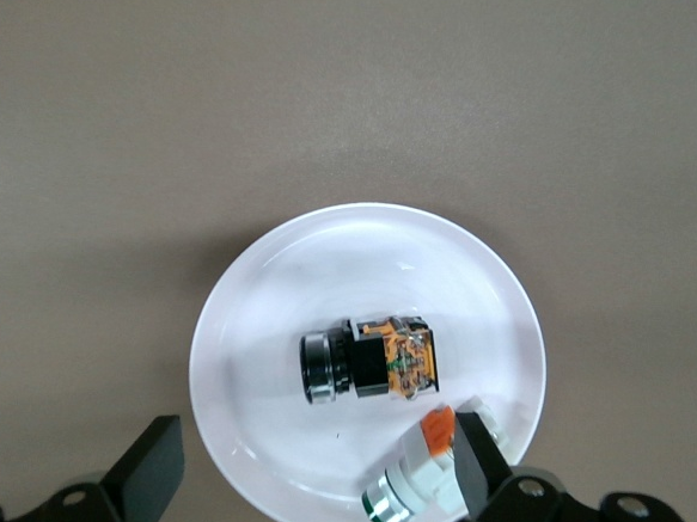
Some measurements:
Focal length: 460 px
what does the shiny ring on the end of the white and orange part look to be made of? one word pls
Metal
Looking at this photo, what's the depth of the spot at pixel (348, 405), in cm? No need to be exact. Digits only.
26
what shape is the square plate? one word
Round
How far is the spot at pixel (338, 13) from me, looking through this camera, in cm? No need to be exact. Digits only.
24
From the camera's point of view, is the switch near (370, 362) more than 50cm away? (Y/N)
N
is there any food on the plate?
No, it only has what look like electrical parts on it.
